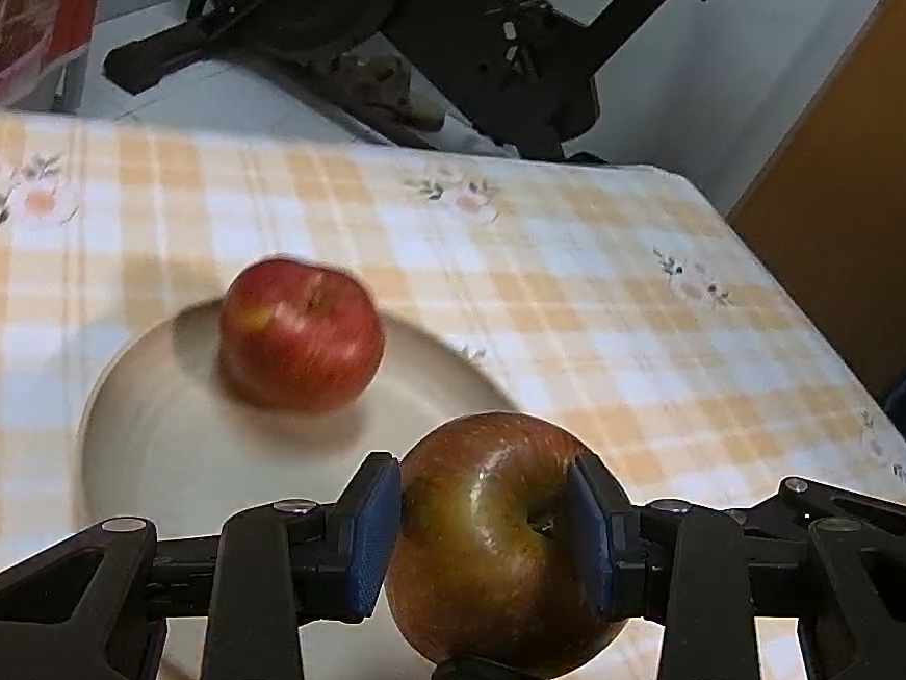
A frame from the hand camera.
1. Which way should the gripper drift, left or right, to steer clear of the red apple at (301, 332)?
Right.
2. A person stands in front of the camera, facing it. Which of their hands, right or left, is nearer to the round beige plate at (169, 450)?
Right.
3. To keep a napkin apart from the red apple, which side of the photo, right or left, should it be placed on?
Right.
